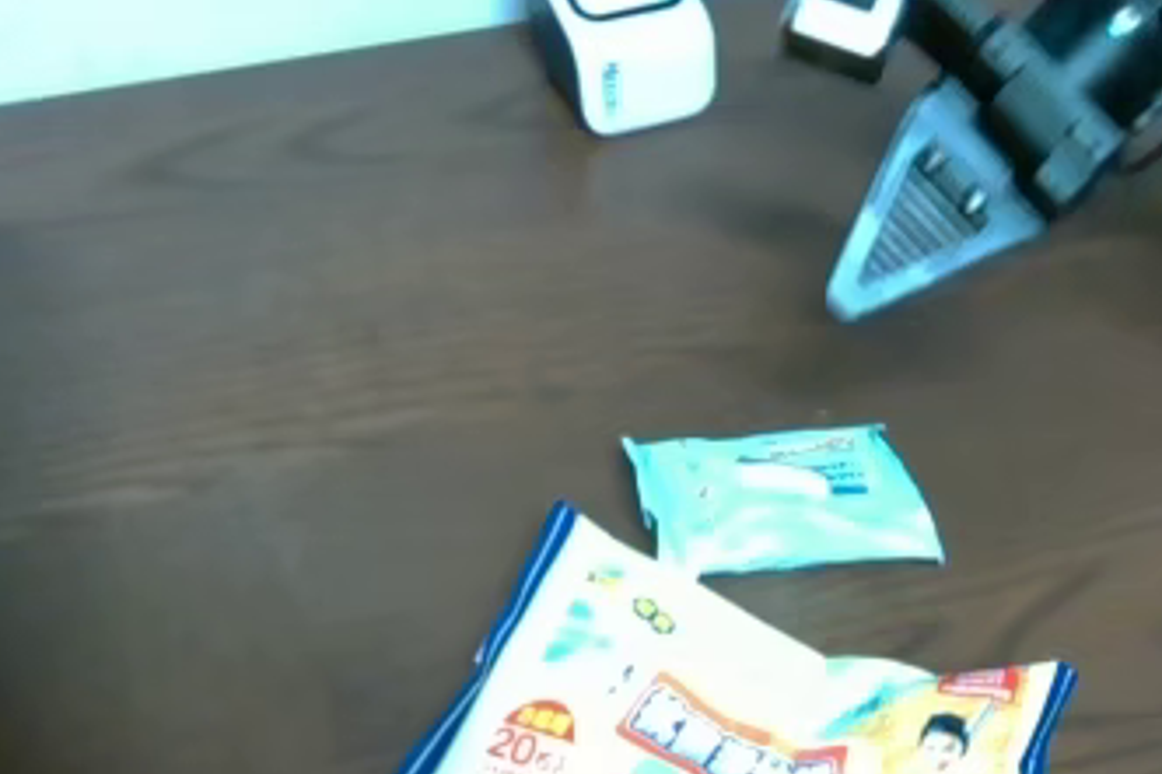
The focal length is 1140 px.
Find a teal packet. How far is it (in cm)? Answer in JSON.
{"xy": [771, 502], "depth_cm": 51.1}
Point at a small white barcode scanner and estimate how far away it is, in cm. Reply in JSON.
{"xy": [617, 12], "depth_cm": 65.0}
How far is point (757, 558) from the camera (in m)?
0.491
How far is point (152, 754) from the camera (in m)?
0.420
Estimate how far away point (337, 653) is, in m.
0.452
